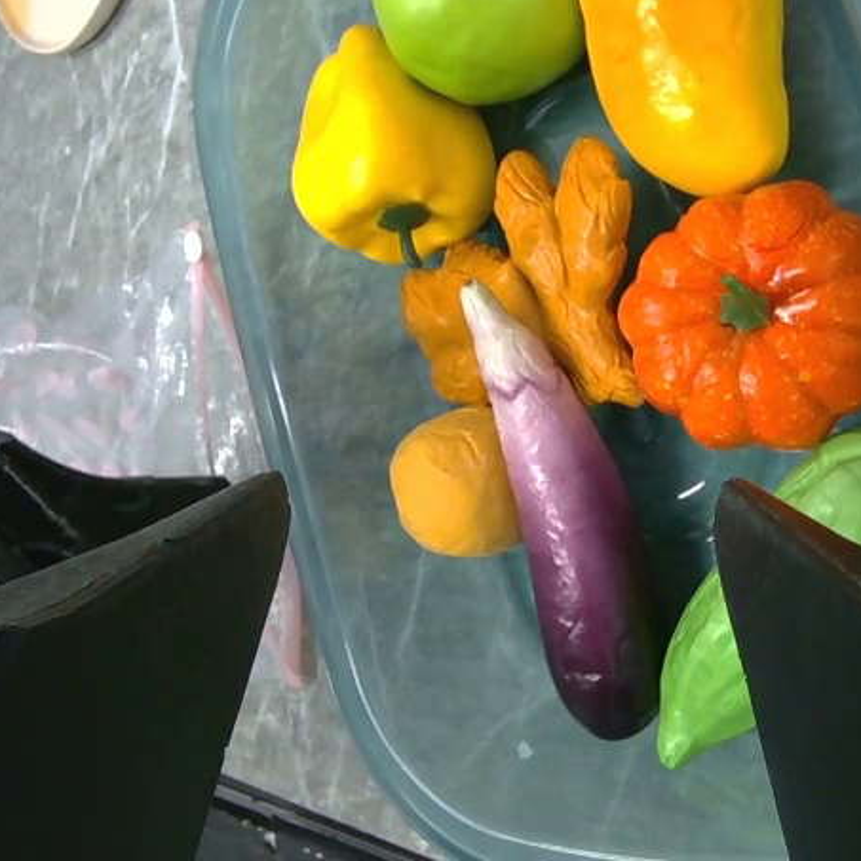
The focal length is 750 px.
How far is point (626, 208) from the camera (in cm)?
24.6
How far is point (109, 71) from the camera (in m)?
0.483
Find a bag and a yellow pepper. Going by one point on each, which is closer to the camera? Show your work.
Bag: at (71, 358), depth ≈ 54.8 cm
Yellow pepper: at (384, 139), depth ≈ 26.1 cm
Depths: 26.1 < 54.8
Answer: yellow pepper
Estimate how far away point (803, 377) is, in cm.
20.1
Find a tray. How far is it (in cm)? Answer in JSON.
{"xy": [232, 196], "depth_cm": 42.1}
